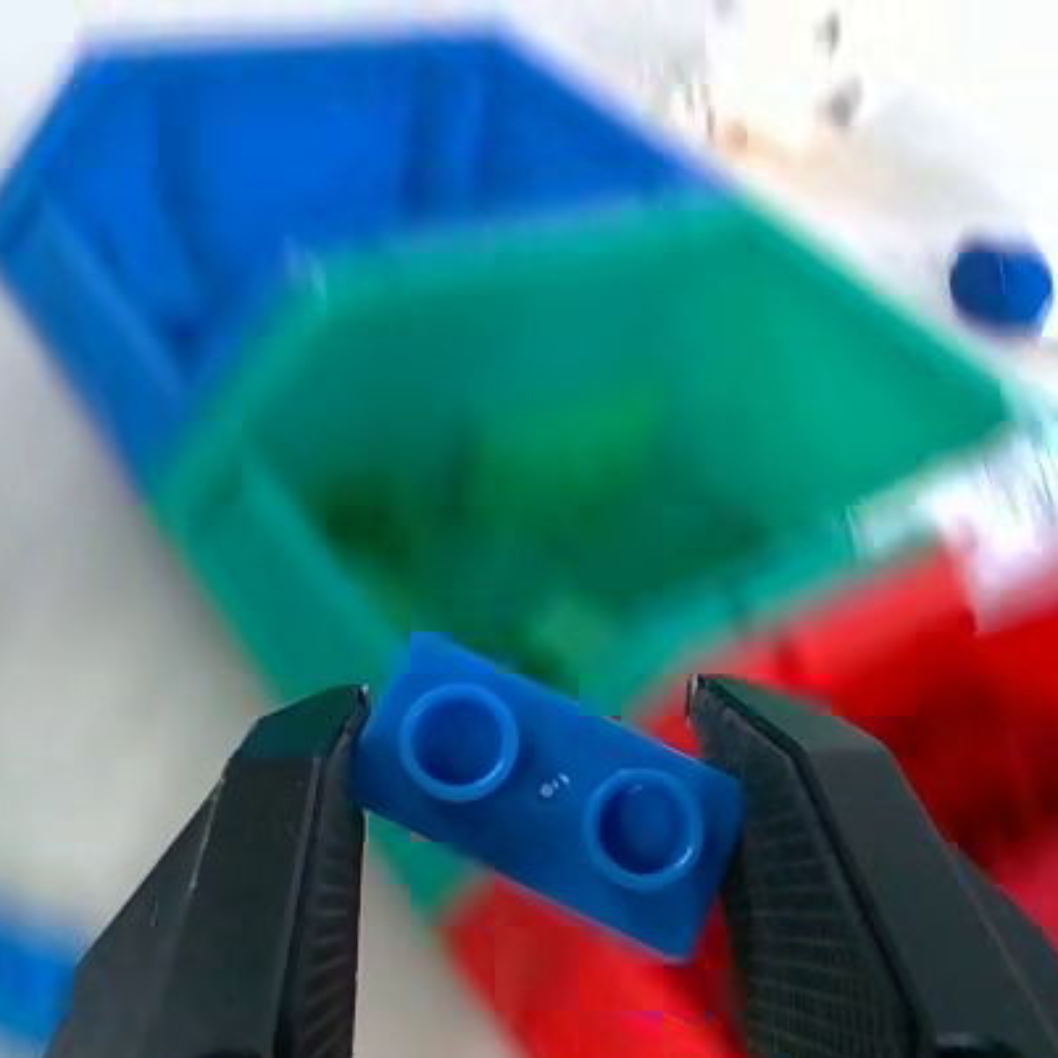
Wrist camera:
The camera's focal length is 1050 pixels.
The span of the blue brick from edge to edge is 1.5 cm.
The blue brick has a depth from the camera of 8.7 cm.
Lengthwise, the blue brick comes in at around 3.3 cm.
